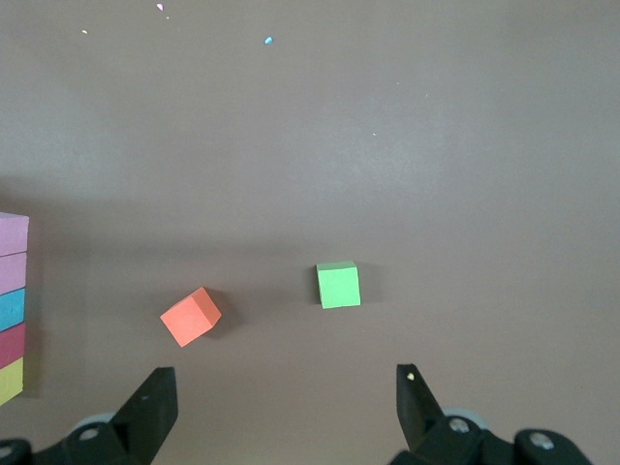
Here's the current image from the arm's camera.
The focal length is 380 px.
How far do I need to slide sideways to line up with the green cube (centimetres)?
5.5 right
Would the green cube remain out ahead of the end effector after it moves 70 cm forward?
nope
